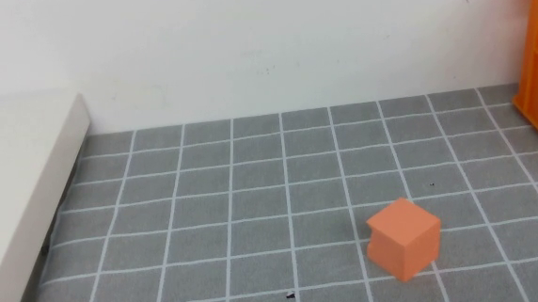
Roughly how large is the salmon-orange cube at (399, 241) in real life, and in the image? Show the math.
Physical size ≈ 5.1 cm
Edge pixels: (382, 268), (422, 209)
Size in the image = √((422 − 382)² + (268 − 209)²) = 71 px
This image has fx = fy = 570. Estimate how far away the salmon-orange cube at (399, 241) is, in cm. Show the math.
Depth = focal length × physical size ÷ size in the image = 570 × 5.1 ÷ 71 = 40.9 cm
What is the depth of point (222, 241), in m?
0.45
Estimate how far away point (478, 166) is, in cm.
49.4
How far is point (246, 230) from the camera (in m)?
0.46
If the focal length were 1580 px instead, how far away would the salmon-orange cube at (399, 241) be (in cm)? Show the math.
Depth = focal length × physical size ÷ size in the image = 1580 × 5.1 ÷ 71 = 113.5 cm
